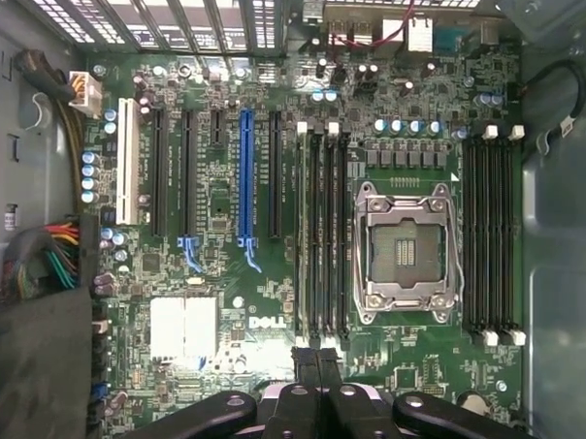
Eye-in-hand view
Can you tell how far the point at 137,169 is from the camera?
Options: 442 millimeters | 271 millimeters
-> 271 millimeters
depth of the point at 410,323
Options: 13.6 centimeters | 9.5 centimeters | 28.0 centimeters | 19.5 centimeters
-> 28.0 centimeters
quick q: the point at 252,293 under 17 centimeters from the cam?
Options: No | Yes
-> No
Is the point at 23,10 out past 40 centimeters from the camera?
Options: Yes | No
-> No
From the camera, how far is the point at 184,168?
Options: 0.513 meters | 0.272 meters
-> 0.272 meters
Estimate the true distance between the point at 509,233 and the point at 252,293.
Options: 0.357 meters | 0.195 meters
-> 0.195 meters
